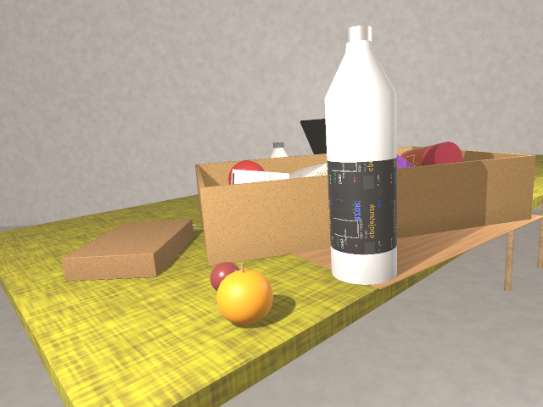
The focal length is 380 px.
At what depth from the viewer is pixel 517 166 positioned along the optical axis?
0.676m

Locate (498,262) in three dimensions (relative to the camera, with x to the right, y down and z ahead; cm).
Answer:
(124.2, 32.3, 205.4)

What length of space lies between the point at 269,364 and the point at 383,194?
232 millimetres

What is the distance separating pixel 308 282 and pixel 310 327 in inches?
4.26

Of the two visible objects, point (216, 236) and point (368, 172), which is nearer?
point (368, 172)

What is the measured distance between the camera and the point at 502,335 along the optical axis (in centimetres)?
138.7

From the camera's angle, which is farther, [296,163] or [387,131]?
[296,163]

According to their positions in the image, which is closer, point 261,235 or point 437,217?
point 261,235

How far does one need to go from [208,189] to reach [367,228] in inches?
9.46

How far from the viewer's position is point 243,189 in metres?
0.580

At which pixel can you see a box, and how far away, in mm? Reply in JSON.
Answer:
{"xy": [129, 251], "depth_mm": 575}

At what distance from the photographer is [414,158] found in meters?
0.785

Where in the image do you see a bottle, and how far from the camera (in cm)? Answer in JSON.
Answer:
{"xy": [361, 165], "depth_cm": 44.9}

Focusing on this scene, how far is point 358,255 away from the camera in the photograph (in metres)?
0.474

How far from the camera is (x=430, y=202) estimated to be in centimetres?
65.1

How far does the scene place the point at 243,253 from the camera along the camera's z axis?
59.9cm

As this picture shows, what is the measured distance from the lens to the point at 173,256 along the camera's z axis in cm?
63.7

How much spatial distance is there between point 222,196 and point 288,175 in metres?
0.148

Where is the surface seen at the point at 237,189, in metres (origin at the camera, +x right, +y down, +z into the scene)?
(-0.050, -0.021, 0.578)
